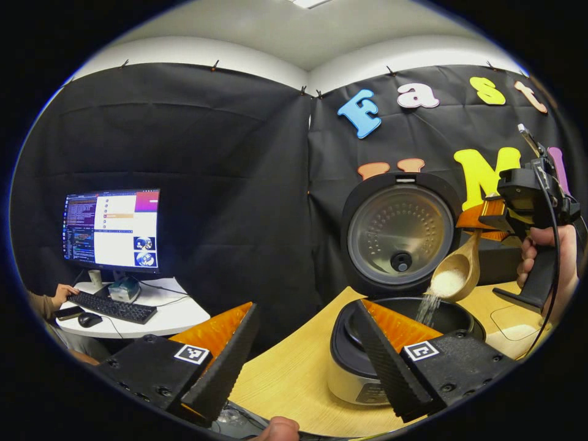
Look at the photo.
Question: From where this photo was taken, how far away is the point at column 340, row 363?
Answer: around 16.1 cm

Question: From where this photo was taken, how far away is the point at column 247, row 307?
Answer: around 13.6 cm

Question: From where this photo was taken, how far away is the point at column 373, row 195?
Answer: around 27.8 cm

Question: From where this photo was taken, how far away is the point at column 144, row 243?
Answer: around 41.3 cm

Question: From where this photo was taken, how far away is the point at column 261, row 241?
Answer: around 88.6 cm

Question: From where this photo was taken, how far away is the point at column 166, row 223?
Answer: around 64.4 cm

